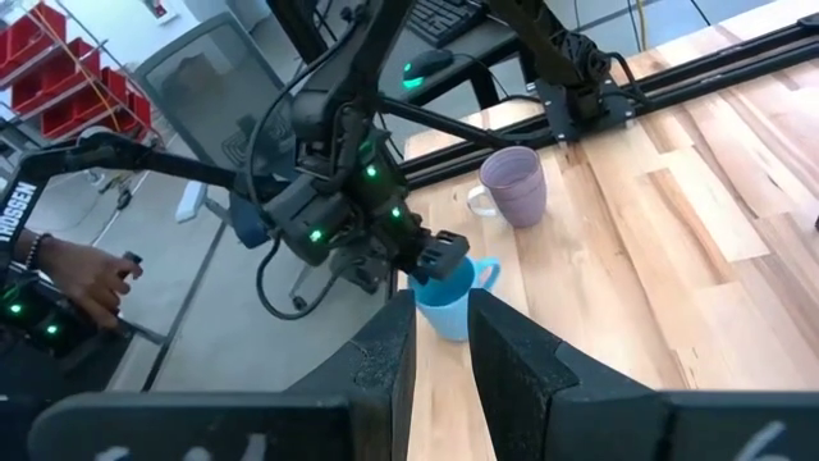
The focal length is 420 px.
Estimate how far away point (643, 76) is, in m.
0.739
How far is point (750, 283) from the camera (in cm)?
45.0
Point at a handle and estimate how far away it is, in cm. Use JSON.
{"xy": [479, 191], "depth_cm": 60.1}
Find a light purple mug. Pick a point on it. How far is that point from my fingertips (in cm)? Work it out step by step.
Where the fingertips would meet: at (446, 304), depth: about 10.9 cm
Light purple mug: at (513, 178), depth: about 60.2 cm
Ahead = object depth - fingertip depth = 60.2 - 10.9 = 49.3 cm
Right of the fingertips: about 14.5 cm
Down from the fingertips: about -9.8 cm
Straight-line distance = sqrt(ahead^2 + right^2 + down^2) = sqrt(49.3^2 + 14.5^2 + (-9.8)^2) = 52.3 cm
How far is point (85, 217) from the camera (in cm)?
405.5
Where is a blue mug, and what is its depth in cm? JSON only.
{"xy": [442, 296], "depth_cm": 53.0}
